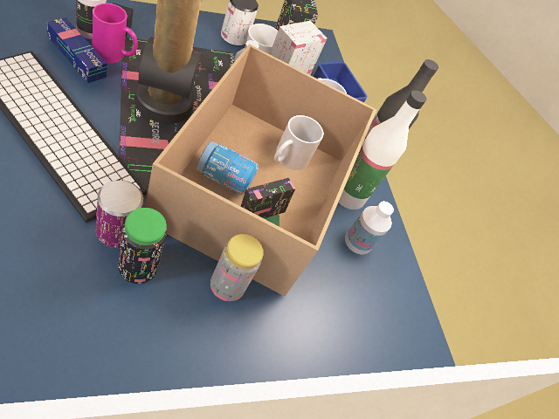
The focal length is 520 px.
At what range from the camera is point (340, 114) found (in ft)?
3.658

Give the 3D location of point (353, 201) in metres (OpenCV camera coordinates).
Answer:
(0.158, -0.018, 1.110)

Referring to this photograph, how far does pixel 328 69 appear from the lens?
1.340 meters

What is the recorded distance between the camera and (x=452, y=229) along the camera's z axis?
2.194 meters

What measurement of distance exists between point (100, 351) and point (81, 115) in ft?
1.615

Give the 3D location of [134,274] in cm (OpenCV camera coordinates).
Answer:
(-24.0, 10.8, 84.7)

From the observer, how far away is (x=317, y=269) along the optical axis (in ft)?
3.328

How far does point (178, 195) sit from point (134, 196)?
7.4 centimetres

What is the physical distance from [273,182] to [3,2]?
799mm

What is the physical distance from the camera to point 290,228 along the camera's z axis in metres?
1.047

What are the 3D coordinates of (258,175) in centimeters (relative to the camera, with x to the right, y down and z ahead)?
(-4.4, -7.2, 110.2)

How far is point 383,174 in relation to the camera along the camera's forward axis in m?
1.041

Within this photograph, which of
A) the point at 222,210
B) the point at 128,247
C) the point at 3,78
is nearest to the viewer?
the point at 128,247

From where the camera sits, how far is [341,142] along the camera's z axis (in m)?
1.167

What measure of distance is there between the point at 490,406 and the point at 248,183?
57.8 cm

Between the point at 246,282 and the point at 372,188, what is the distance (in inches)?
14.54

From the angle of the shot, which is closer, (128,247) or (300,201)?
(128,247)

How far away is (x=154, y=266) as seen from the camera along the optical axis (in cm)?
84.9

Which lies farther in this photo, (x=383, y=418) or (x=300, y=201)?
(x=300, y=201)

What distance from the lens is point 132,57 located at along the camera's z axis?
1.196 m

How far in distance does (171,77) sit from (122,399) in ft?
2.224

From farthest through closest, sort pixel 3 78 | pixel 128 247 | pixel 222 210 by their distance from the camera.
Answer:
pixel 3 78, pixel 222 210, pixel 128 247

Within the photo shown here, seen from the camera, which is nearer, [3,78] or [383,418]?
[383,418]
